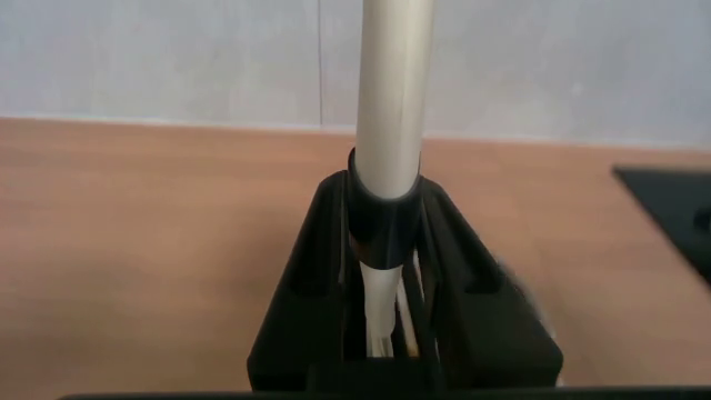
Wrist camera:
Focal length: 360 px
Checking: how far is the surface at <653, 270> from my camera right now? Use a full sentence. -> The distance from the camera to the surface at <653, 270> is 52.4 centimetres.
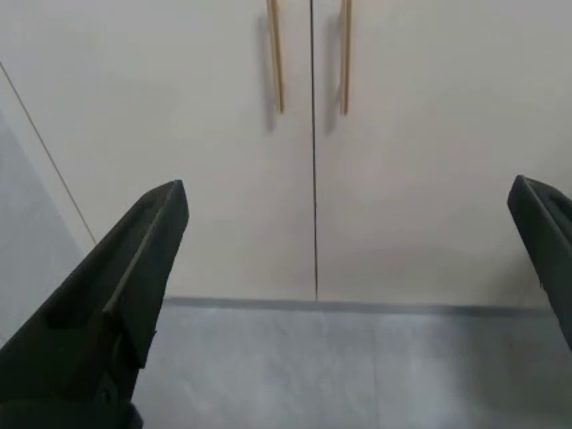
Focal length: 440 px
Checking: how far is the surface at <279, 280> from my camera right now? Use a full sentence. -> The distance from the camera to the surface at <279, 280> is 89.7 centimetres.
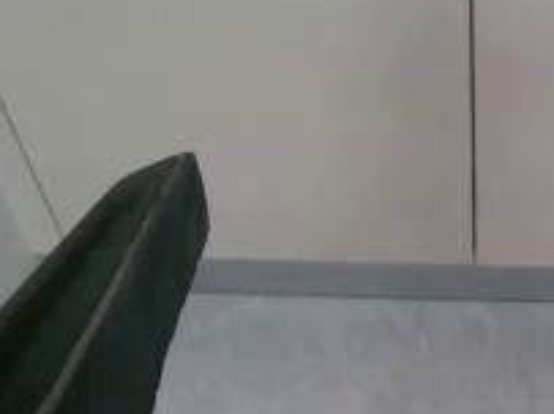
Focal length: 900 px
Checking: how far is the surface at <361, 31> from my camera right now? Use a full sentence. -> The distance from the camera to the surface at <361, 31> is 73.3 centimetres.
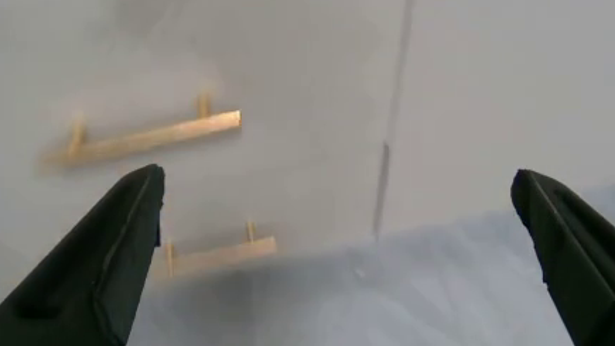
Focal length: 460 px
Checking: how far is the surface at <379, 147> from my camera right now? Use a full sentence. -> The distance from the camera to the surface at <379, 147> is 54.5 centimetres.
